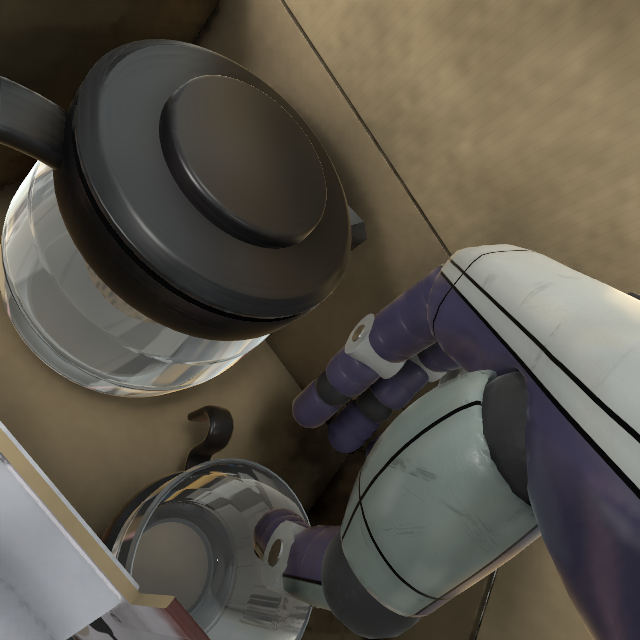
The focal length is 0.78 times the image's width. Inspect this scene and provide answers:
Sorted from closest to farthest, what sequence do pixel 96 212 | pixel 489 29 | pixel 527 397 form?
pixel 527 397
pixel 96 212
pixel 489 29

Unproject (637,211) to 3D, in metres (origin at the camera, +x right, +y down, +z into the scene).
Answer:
(0.095, -0.033, 0.151)

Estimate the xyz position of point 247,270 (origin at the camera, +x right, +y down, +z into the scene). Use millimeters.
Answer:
(-20, -14, 140)

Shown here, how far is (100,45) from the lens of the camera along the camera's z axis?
168mm

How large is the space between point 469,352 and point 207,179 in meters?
0.080

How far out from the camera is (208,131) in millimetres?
138

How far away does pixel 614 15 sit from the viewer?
132 millimetres

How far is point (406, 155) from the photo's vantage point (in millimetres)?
182

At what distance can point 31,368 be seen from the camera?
0.636ft

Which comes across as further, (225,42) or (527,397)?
(225,42)

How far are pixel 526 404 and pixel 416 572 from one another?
0.114ft

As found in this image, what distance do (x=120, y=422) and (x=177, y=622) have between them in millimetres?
135

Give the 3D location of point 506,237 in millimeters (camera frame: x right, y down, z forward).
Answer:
(65, -29, 177)

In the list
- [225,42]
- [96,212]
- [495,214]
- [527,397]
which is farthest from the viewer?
[225,42]

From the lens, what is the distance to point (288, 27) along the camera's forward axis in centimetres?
18.1

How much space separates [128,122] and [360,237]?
0.093m

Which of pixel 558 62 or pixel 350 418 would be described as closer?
pixel 558 62

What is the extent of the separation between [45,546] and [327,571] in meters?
0.055

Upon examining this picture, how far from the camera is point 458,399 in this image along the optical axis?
3.27 inches

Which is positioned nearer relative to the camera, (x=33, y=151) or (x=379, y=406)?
(x=33, y=151)

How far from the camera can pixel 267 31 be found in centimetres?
18.6

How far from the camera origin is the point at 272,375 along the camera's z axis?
26.7cm

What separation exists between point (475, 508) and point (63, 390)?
17.3 cm
